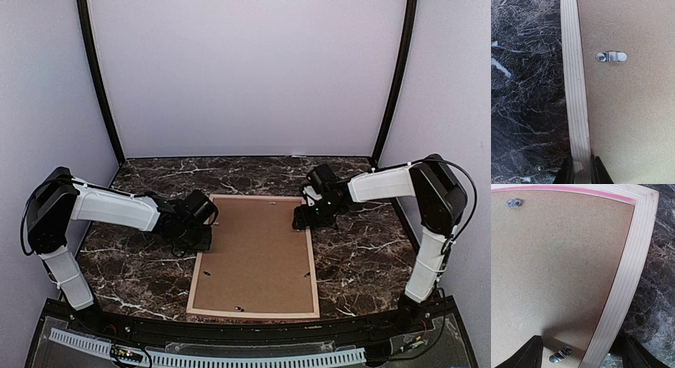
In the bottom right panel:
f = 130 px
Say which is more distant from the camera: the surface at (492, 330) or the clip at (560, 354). The surface at (492, 330).
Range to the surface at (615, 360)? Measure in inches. About 3.8 inches.
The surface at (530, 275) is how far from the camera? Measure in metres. About 0.097 metres.
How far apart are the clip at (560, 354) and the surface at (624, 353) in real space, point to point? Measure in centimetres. About 4.9 centimetres.
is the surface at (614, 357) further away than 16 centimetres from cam No.
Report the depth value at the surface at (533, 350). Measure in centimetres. About 7.2 centimetres.
